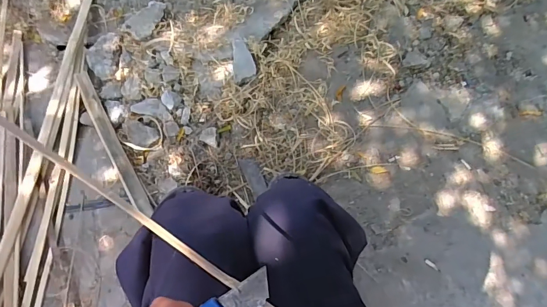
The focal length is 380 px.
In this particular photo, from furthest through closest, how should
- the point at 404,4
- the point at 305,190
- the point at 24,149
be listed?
the point at 404,4, the point at 24,149, the point at 305,190

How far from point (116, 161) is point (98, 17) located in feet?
1.77

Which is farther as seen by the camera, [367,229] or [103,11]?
[103,11]

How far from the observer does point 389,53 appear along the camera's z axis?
4.084 ft

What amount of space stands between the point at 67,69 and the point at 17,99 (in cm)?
19.3

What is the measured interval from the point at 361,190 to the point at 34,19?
47.86 inches

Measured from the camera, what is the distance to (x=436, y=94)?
1.19 m

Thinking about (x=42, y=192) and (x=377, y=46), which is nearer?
(x=42, y=192)

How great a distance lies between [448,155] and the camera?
110.1 centimetres

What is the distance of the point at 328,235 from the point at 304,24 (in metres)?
0.98

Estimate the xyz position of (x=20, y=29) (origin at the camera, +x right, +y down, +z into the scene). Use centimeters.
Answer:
(-87.4, -42.9, 130.1)

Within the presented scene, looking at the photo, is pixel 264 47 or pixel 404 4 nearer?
pixel 264 47

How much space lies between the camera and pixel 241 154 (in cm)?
105.1

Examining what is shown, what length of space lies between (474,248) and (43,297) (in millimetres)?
1056

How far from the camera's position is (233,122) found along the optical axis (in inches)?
42.72

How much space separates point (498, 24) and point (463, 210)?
78.3cm

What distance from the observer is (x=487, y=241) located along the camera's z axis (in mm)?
977

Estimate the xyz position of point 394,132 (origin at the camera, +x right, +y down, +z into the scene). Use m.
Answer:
(0.361, -0.062, 1.121)

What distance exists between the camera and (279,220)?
41.0 cm

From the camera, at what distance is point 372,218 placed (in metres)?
1.00

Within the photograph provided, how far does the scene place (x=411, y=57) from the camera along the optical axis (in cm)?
125.3

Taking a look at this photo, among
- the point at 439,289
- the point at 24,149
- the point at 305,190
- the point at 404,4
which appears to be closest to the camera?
the point at 305,190

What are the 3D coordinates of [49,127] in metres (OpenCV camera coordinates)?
(-0.634, -0.075, 1.065)
